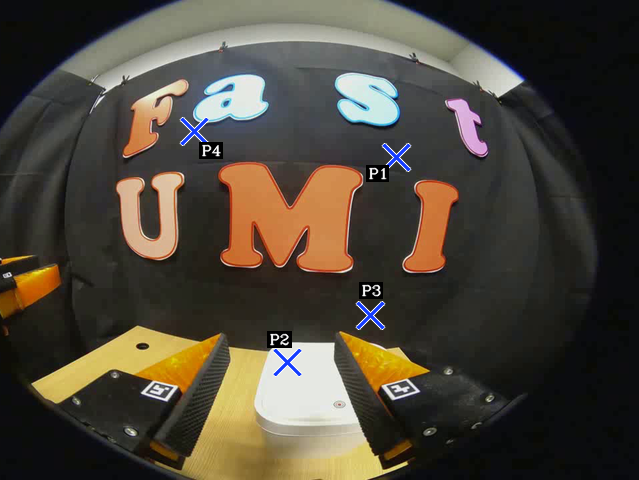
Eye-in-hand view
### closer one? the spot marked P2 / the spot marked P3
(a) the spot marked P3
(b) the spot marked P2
b

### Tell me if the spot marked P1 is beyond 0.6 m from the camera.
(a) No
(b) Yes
a

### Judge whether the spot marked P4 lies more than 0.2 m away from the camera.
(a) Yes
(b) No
a

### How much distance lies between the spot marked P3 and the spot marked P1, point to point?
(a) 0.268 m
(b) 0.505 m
b

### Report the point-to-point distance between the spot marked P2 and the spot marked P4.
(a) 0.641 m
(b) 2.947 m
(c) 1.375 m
a

